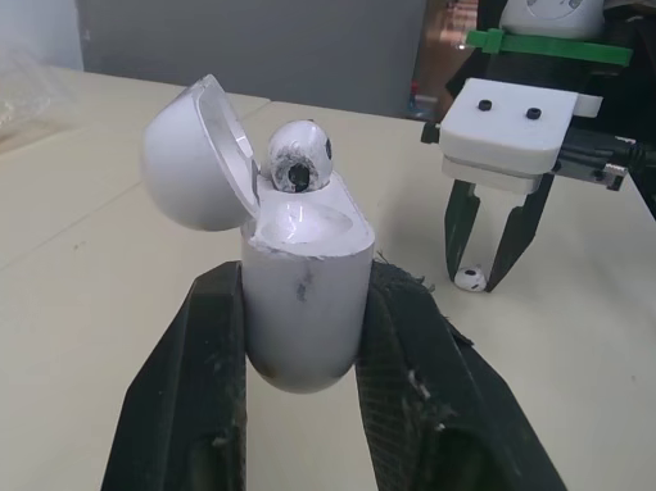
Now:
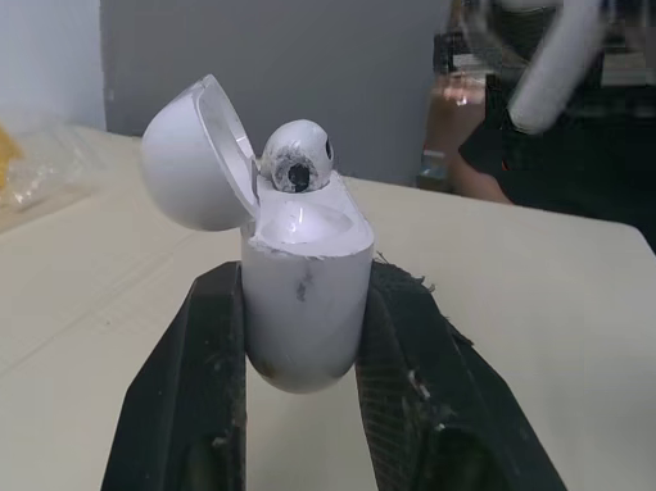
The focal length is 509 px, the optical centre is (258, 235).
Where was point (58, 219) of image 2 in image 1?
[28, 153]
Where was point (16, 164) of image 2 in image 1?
out of view
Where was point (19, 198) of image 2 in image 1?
out of view
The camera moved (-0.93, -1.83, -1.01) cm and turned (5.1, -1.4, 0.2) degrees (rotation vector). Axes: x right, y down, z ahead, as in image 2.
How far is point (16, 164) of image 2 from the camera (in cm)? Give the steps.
Match in image 1: out of view, so can't triangulate
Depth ≈ 55.1 cm
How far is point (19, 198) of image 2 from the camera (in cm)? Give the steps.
Match in image 1: out of view, so can't triangulate
Depth ≈ 52.4 cm
